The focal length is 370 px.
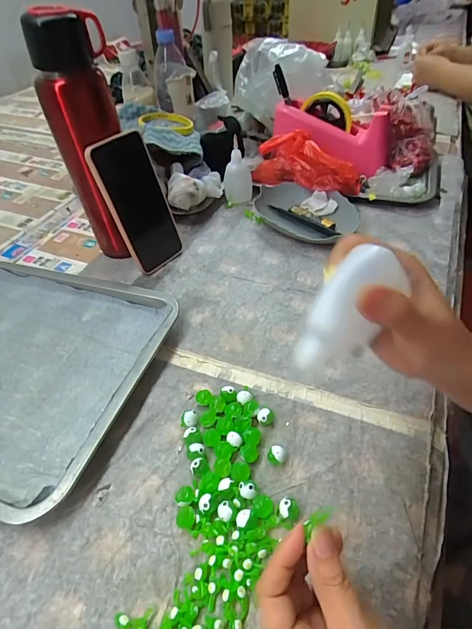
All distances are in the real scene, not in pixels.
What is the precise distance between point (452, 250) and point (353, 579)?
421 mm

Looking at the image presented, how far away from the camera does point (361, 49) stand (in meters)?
1.14

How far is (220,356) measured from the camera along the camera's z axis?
397 millimetres

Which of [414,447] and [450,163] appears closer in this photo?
[414,447]

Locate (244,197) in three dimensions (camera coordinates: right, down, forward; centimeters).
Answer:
(1.4, -19.5, 62.2)

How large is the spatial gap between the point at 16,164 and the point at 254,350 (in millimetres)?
703

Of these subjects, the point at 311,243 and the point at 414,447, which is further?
the point at 311,243

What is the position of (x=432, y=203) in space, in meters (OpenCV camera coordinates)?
(0.297, -0.167, 0.557)

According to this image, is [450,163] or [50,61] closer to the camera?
[50,61]

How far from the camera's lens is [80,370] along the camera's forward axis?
0.39 meters

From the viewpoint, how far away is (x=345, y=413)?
336 millimetres

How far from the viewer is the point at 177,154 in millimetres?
571

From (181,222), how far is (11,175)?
424 millimetres

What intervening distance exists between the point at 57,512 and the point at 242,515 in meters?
0.15

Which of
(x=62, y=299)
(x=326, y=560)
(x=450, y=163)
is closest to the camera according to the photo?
(x=326, y=560)

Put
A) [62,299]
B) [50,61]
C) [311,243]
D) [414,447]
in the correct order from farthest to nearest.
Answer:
[311,243]
[62,299]
[50,61]
[414,447]

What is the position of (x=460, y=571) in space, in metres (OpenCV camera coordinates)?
(0.202, 0.231, 0.316)

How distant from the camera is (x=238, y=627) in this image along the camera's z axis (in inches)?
8.98

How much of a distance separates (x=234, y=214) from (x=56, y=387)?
36.9 cm

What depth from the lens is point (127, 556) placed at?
267mm

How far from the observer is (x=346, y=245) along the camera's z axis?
0.726 feet

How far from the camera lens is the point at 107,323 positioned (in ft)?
1.43

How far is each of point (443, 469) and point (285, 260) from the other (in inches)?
11.99
